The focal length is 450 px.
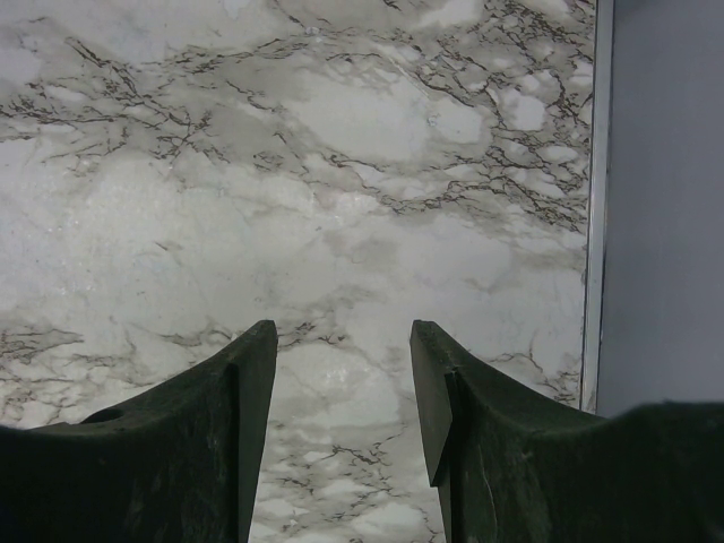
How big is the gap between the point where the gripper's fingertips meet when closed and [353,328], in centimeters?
10.9

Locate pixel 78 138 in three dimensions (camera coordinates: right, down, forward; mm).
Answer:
(-148, -70, 228)

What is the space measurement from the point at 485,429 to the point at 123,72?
25.2 centimetres

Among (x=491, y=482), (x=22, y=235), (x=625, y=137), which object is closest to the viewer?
(x=491, y=482)

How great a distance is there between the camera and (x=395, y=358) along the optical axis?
0.263m

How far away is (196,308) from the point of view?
243 millimetres

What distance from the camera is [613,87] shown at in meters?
0.281

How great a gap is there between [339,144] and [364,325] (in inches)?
4.08

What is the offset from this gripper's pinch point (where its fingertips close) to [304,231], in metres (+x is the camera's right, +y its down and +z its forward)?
(-0.026, -0.042, 0.100)

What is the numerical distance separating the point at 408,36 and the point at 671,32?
155mm

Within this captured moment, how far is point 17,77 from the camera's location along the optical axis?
0.222 meters

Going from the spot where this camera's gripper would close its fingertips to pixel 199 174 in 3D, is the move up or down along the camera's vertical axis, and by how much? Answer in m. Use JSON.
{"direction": "up", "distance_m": 0.071}

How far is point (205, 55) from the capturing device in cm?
23.5

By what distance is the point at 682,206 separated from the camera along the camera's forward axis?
0.256 meters

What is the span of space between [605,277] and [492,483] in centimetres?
27.0

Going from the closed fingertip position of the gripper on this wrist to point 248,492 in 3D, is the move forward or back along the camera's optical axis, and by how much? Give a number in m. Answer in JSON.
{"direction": "back", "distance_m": 0.040}

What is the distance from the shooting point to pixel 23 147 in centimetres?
22.5

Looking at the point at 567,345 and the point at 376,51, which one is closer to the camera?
the point at 376,51

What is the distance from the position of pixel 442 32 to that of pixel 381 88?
0.049 m

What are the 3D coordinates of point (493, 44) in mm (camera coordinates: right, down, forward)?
(76, -134, 259)

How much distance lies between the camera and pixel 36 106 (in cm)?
22.4

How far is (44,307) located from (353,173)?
0.587ft

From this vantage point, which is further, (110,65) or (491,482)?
(110,65)

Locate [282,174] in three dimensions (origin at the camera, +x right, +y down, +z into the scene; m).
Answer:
(-0.045, -0.054, 0.246)

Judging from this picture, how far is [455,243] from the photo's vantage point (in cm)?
26.4

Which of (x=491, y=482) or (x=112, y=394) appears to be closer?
(x=491, y=482)

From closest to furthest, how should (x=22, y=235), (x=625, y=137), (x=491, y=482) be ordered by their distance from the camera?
(x=491, y=482)
(x=22, y=235)
(x=625, y=137)
